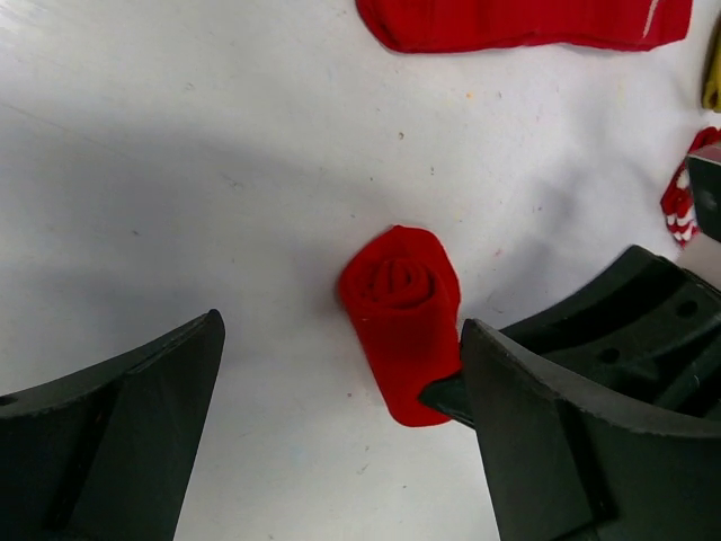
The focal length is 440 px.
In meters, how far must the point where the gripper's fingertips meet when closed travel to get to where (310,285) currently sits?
0.04

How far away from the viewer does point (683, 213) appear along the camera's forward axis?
14.72 inches

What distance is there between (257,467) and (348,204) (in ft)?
0.41

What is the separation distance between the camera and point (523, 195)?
0.830ft

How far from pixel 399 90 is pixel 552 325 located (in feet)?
0.41

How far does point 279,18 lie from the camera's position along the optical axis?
0.471 feet

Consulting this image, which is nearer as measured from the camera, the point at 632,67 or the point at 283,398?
the point at 283,398

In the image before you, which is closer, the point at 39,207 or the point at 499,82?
the point at 39,207

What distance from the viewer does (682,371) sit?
0.17m

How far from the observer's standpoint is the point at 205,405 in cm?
13.5

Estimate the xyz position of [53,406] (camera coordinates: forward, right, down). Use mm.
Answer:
(72, -50, 22)

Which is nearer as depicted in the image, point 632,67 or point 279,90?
point 279,90

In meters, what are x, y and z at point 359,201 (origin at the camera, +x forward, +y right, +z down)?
(0.186, 0.000, -0.030)

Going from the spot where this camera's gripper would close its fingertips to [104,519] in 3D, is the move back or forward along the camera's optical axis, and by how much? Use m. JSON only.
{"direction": "back", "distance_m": 0.066}

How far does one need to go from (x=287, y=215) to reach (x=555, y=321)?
13.2 centimetres

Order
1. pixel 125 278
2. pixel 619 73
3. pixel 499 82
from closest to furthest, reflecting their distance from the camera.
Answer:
pixel 125 278, pixel 499 82, pixel 619 73

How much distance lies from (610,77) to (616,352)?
0.18m

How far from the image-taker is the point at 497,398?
4.41 inches

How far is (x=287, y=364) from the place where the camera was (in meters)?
0.19

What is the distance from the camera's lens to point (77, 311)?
136 mm

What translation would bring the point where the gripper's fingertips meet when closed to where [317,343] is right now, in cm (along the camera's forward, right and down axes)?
(4.9, -1.3, 1.4)

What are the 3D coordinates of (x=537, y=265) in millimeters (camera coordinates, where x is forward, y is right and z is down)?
(286, 117, -5)

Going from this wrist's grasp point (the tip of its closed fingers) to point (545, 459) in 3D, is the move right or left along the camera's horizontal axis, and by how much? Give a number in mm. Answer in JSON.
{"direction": "right", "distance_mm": 41}

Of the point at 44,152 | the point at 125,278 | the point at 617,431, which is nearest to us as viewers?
the point at 617,431

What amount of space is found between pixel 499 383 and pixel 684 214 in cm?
37.0

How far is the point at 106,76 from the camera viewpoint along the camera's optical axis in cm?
12.1

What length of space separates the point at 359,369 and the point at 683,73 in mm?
323
